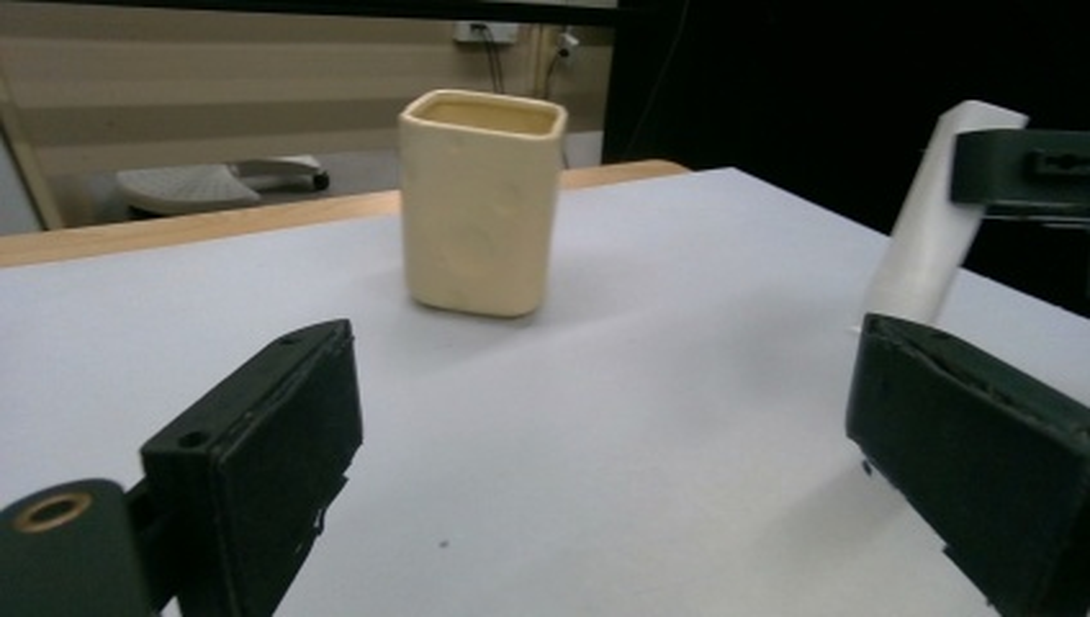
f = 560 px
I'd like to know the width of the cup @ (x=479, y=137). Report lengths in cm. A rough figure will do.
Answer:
roughly 8 centimeters
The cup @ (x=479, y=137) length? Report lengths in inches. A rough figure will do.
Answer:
Looks like 5 inches.
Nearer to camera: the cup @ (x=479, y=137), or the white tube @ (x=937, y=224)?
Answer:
That's the white tube.
